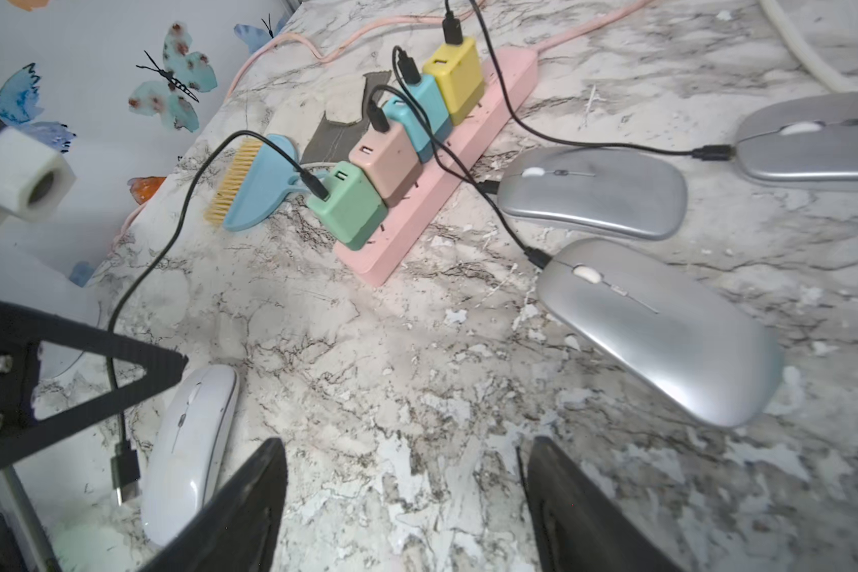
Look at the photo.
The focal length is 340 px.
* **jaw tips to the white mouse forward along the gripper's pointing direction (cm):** 9.2
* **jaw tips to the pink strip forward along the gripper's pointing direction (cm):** 18.7
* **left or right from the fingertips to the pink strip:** right
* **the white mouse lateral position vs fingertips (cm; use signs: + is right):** -14.5
